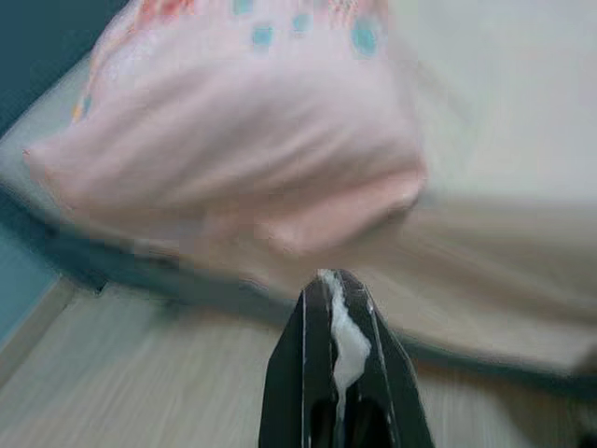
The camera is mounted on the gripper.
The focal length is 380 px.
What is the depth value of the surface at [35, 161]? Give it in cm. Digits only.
34.3

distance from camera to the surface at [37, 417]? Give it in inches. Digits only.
31.5

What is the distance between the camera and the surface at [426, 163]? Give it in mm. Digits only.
342

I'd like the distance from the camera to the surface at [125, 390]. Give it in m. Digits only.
0.789

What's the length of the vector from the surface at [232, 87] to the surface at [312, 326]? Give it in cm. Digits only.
27.2

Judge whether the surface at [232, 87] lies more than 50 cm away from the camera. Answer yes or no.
no

